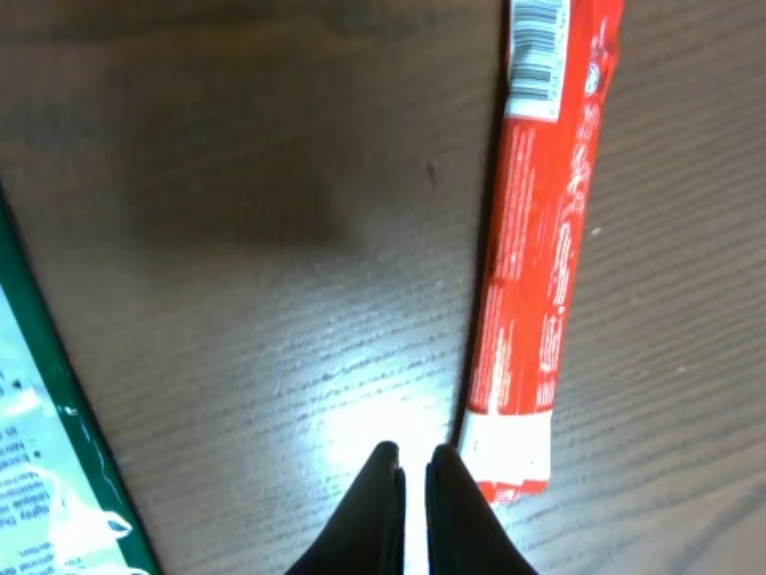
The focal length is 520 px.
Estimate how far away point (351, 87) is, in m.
0.134
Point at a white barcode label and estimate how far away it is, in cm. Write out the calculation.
Location: (546, 42)
Opposite edges: (512, 58), (566, 61)
Span in pixels = sqrt((566 - 512)^2 + (61 - 58)^2) = 54 px
Real span: about 1.4 cm
Distance from the camera = focal length * real span / span in pixels = 520 * 1.4 / 54 = 13.5 cm
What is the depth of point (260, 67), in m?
0.129
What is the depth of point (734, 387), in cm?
17.9
